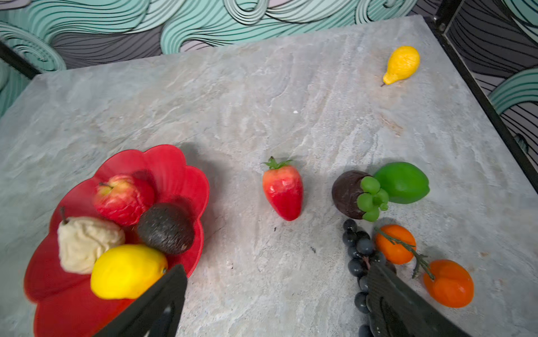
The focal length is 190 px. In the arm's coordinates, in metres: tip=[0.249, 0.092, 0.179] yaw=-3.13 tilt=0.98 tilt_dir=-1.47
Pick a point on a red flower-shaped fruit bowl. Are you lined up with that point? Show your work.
Red flower-shaped fruit bowl: pixel (71, 312)
Spot straight below the gripper: (292, 276)
Error right in the image ≈ -0.274 m
Error up in the image ≈ -0.035 m
Image right, in the arm's axes = (cos(yaw), sin(yaw)) = (cos(-3.13), sin(-3.13)) = (-1.000, -0.012)
Image up, in the arm's axes = (-sin(yaw), cos(yaw)) = (0.012, -1.000)
Move = error right · image right + error up · image up = -0.274 · (-1.000, -0.012) + (-0.035) · (0.012, -1.000) = (0.274, 0.038) m
Target = tip + move = (0.249, 0.092) + (0.274, 0.038) = (0.523, 0.130) m
Distance to move = √(0.274² + 0.038²) = 0.277 m
Lined up (within 0.02 m)? 0.277 ≥ 0.02, so no
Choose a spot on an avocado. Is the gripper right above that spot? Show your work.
Avocado: pixel (165, 228)
Spot straight below the gripper: (292, 276)
Error right in the image ≈ -0.158 m
Error up in the image ≈ 0.051 m
Image right, in the arm's axes = (cos(yaw), sin(yaw)) = (cos(-3.13), sin(-3.13)) = (-1.000, -0.012)
Image up, in the arm's axes = (-sin(yaw), cos(yaw)) = (0.012, -1.000)
Move = error right · image right + error up · image up = -0.158 · (-1.000, -0.012) + 0.051 · (0.012, -1.000) = (0.159, -0.049) m
Target = tip + move = (0.249, 0.092) + (0.159, -0.049) = (0.408, 0.043) m
Distance to move = √(0.159² + (-0.049)²) = 0.166 m
Lined up (within 0.02 m)? 0.166 ≥ 0.02, so no
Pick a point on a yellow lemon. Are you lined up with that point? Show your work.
Yellow lemon: pixel (129, 267)
Spot straight below the gripper: (292, 276)
Error right in the image ≈ -0.186 m
Error up in the image ≈ 0.010 m
Image right, in the arm's axes = (cos(yaw), sin(yaw)) = (cos(-3.13), sin(-3.13)) = (-1.000, -0.012)
Image up, in the arm's axes = (-sin(yaw), cos(yaw)) = (0.012, -1.000)
Move = error right · image right + error up · image up = -0.186 · (-1.000, -0.012) + 0.010 · (0.012, -1.000) = (0.186, -0.008) m
Target = tip + move = (0.249, 0.092) + (0.186, -0.008) = (0.435, 0.084) m
Distance to move = √(0.186² + (-0.008)²) = 0.186 m
Lined up (within 0.02 m)? 0.186 ≥ 0.02, so no
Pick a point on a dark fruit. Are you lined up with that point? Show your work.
Dark fruit: pixel (361, 296)
Spot straight below the gripper: (292, 276)
Error right in the image ≈ 0.076 m
Error up in the image ≈ -0.019 m
Image right, in the arm's axes = (cos(yaw), sin(yaw)) = (cos(-3.13), sin(-3.13)) = (-1.000, -0.012)
Image up, in the arm's axes = (-sin(yaw), cos(yaw)) = (0.012, -1.000)
Move = error right · image right + error up · image up = 0.076 · (-1.000, -0.012) + (-0.019) · (0.012, -1.000) = (-0.076, 0.018) m
Target = tip + move = (0.249, 0.092) + (-0.076, 0.018) = (0.173, 0.110) m
Distance to move = √((-0.076)² + 0.018²) = 0.078 m
Lined up (within 0.02 m)? 0.078 ≥ 0.02, so no
